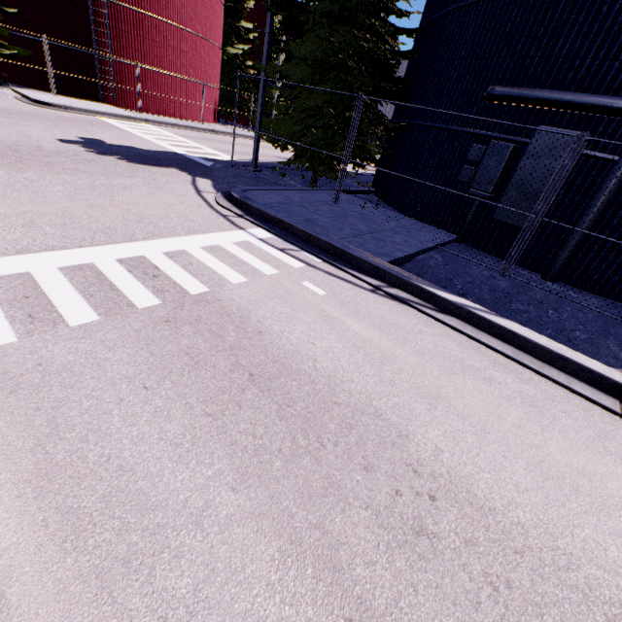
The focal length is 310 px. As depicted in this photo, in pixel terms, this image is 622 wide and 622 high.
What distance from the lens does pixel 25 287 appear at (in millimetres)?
3672

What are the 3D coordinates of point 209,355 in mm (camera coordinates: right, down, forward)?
(-1098, 478, 3361)

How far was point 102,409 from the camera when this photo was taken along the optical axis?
2.56 metres

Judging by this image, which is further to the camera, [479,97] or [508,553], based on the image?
[479,97]

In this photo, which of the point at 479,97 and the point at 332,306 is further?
the point at 479,97

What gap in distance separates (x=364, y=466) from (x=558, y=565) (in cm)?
151

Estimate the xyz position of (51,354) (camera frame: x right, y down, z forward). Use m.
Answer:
(-2.45, 0.41, 2.93)

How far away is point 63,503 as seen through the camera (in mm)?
1962

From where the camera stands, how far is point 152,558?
1830 mm

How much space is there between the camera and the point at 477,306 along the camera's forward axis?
5.31m

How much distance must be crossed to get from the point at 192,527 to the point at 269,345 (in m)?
1.99

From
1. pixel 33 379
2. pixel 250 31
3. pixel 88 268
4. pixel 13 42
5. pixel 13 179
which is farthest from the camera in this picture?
pixel 250 31

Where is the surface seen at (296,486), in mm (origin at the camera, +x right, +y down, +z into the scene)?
(-107, 1334, 2365)

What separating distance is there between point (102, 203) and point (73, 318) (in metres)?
4.22

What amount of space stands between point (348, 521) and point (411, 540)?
1.52 ft

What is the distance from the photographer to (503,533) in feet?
7.88

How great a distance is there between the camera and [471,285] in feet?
22.4

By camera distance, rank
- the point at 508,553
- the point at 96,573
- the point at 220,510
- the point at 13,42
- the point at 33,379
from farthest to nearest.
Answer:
1. the point at 13,42
2. the point at 33,379
3. the point at 508,553
4. the point at 220,510
5. the point at 96,573

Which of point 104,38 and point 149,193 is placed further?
point 104,38

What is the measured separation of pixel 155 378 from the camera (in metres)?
2.94

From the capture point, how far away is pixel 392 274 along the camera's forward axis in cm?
589

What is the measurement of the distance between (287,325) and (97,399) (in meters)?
2.20

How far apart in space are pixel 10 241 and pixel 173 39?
2789 cm
